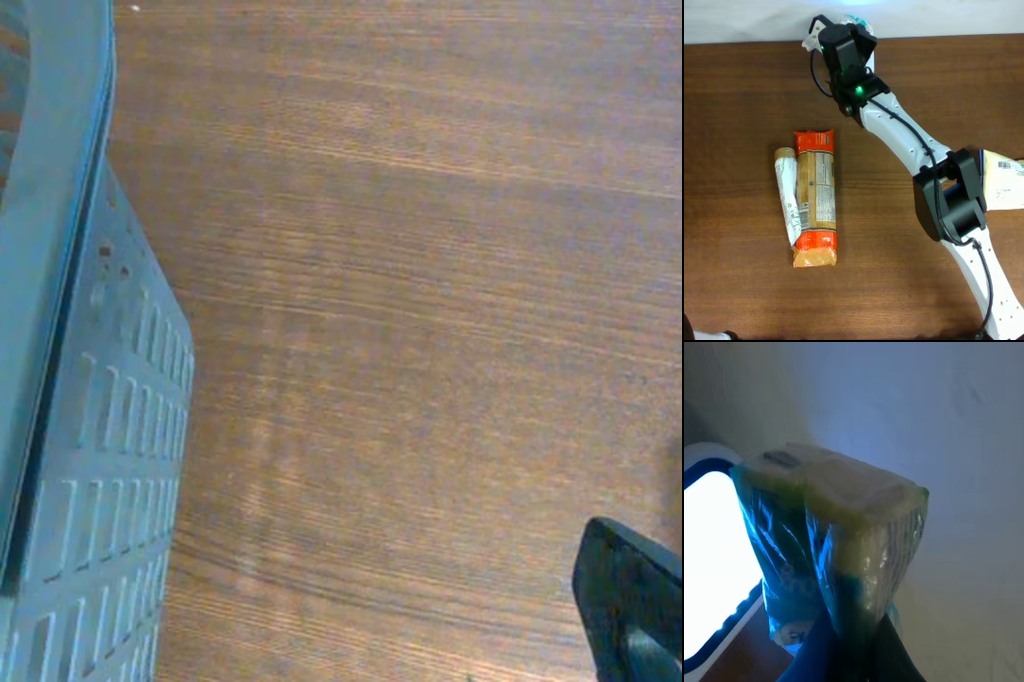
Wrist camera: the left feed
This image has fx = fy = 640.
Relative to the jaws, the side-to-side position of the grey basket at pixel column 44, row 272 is 0.04m to the left.
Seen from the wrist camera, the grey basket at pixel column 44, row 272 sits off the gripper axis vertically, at 0.03m up.
